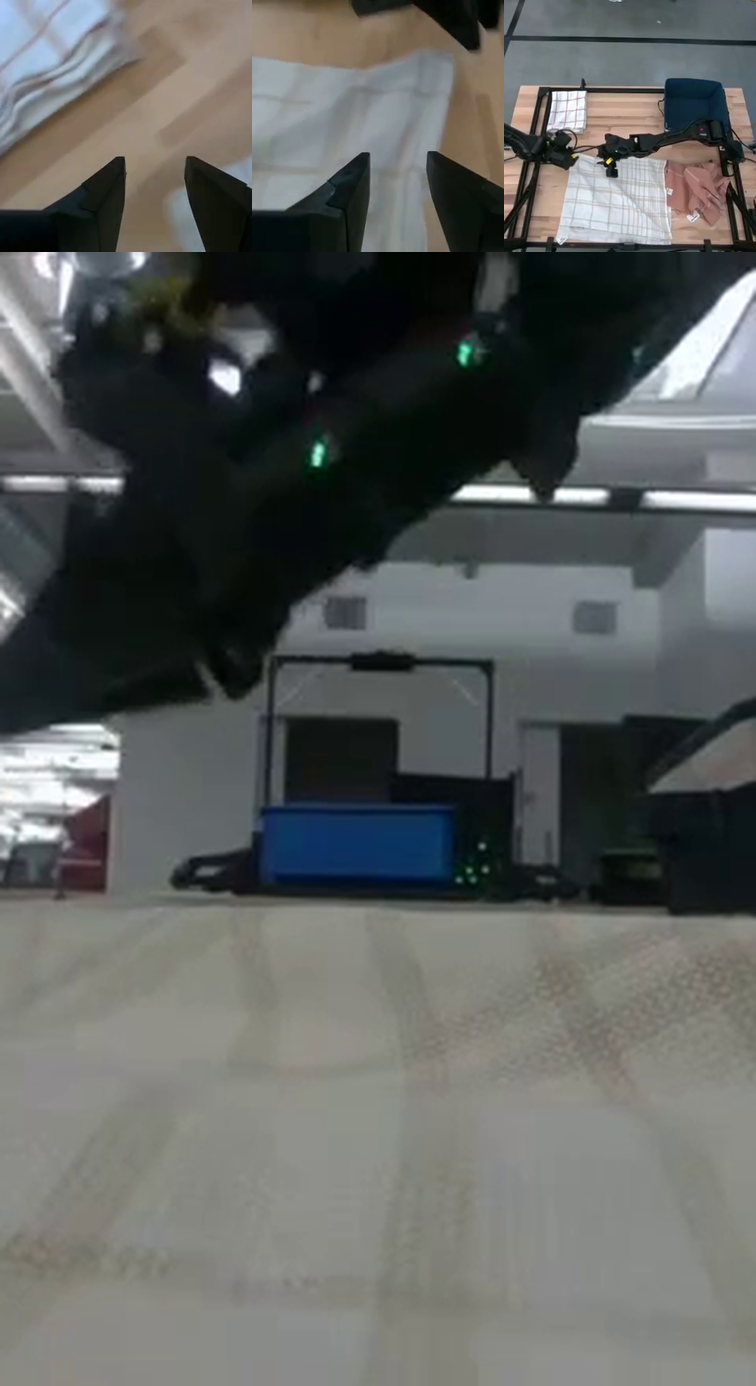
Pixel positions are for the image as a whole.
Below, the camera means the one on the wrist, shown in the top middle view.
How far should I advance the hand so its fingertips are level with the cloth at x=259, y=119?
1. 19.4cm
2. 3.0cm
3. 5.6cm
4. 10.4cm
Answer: 4
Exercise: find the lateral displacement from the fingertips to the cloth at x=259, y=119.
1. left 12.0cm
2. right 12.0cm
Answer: 1
